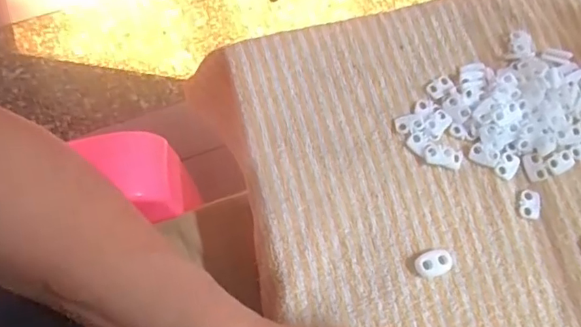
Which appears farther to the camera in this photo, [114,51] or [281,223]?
[114,51]

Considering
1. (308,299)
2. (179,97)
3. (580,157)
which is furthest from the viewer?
(179,97)

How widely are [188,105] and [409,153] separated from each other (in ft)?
1.976

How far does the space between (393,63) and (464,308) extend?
6.60 inches

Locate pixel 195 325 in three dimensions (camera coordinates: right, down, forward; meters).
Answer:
(-0.043, 0.074, 0.242)

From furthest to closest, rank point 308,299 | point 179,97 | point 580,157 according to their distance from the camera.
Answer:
point 179,97 → point 580,157 → point 308,299

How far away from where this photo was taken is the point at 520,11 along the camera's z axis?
1.278 ft

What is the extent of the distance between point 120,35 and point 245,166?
678mm

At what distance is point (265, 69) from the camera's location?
36.2cm

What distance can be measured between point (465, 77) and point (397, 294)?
0.154 meters

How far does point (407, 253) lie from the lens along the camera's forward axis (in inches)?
12.98

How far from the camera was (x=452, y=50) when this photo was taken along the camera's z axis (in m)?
0.375

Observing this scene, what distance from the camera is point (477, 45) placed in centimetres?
37.6

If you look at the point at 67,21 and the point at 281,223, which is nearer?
the point at 281,223

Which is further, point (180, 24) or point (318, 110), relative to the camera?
point (180, 24)

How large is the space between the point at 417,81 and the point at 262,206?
139 millimetres

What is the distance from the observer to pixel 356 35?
1.236ft

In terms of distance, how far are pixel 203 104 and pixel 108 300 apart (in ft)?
2.111

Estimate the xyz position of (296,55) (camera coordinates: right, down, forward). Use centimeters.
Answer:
(0.4, -7.5, 36.7)

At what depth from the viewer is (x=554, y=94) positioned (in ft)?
1.171

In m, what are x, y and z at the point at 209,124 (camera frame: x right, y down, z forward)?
(-0.133, -0.065, 0.868)

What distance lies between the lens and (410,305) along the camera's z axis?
32.0 centimetres

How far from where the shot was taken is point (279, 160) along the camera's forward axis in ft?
1.125
